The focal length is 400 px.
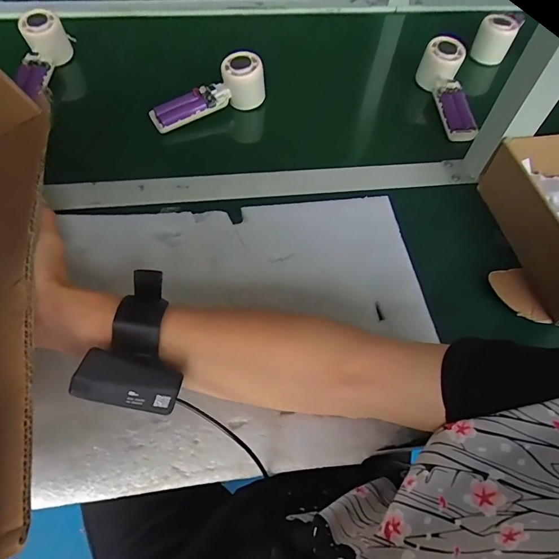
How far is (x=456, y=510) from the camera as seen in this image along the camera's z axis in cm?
22.8

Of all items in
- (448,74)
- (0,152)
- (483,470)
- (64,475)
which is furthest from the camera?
(448,74)

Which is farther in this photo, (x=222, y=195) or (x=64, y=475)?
(x=222, y=195)

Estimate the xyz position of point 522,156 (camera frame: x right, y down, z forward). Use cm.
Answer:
(28.6, -14.5, 47.3)

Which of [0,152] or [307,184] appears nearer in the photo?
[0,152]

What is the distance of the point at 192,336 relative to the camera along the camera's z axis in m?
0.311

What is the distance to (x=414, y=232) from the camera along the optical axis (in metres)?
0.480

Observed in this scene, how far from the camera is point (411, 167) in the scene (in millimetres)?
516

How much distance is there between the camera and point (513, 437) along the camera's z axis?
22.3cm

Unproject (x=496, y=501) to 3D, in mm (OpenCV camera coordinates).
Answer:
(118, 121, 218)

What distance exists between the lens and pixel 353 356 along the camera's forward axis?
30.0cm

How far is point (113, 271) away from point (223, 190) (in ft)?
0.554

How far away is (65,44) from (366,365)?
0.646 meters

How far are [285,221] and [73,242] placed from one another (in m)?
0.227

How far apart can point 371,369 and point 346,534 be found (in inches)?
5.09

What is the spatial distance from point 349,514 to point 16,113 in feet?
1.576

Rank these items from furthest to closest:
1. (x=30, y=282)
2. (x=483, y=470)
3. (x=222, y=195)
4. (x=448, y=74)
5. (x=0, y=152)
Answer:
1. (x=448, y=74)
2. (x=222, y=195)
3. (x=0, y=152)
4. (x=30, y=282)
5. (x=483, y=470)

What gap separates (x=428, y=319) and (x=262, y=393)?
187mm

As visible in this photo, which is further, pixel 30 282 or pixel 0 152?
pixel 0 152

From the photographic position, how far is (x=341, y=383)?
0.984 feet

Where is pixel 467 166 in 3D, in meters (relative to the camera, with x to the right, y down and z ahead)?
(0.243, -0.146, 0.519)

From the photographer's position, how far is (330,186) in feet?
1.636

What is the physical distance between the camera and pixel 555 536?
18.2 cm
